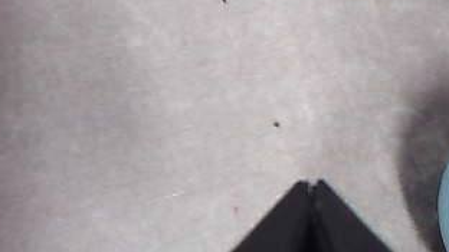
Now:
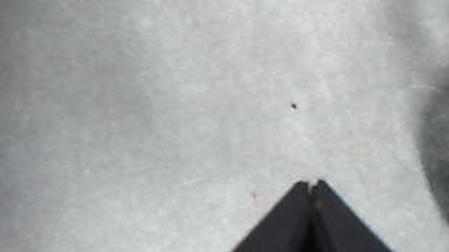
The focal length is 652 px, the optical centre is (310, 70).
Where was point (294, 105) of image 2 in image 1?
[277, 124]
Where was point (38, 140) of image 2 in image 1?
[27, 150]
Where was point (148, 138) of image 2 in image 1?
[134, 152]
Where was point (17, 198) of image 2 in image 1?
[5, 205]
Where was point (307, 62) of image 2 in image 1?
[290, 83]
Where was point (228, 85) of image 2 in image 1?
[213, 103]
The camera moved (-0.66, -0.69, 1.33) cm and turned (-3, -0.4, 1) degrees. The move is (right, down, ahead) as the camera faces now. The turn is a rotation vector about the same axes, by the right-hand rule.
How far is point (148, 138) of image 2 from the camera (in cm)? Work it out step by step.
Match in image 1: (134, 152)
Lens distortion: small
With the camera's turn undone = (134, 152) rotated by (3, 0.4, -1) degrees = (141, 120)
Disparity in y = 120 − 138 = -18 px
Pixels from centre = 120 − 70 = 50 px
Depth = (focal length × move down − pixels from centre × move ahead) / disparity = (652 × (-0.69) − 50 × 1.33) / (-18) = (-449.88 − 66.5) / (-18) = -516.38 / (-18) = 28.7 cm
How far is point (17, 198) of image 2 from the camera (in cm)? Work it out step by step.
Match in image 1: (5, 205)
Lens distortion: small
With the camera's turn undone = (5, 205) rotated by (3, 0.4, -1) degrees = (15, 175)
Disparity in y = 175 − 198 = -23 px
Pixels from centre = 175 − 70 = 105 px
Depth = (focal length × move down − pixels from centre × move ahead) / disparity = (652 × (-0.69) − 105 × 1.33) / (-23) = (-449.88 − 139.65) / (-23) = -589.53 / (-23) = 25.6 cm
